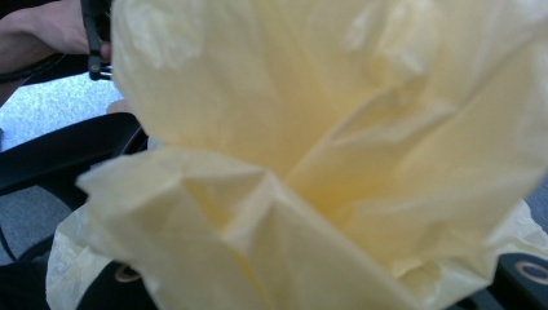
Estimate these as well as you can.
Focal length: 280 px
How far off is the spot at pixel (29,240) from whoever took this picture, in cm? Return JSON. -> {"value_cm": 103.6}
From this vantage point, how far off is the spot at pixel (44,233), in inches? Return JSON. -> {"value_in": 41.5}
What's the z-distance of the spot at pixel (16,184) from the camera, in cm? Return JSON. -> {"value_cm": 47.4}
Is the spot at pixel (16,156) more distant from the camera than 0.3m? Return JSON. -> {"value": true}
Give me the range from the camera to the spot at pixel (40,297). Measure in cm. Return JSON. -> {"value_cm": 40.8}
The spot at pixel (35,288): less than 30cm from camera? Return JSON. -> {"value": false}
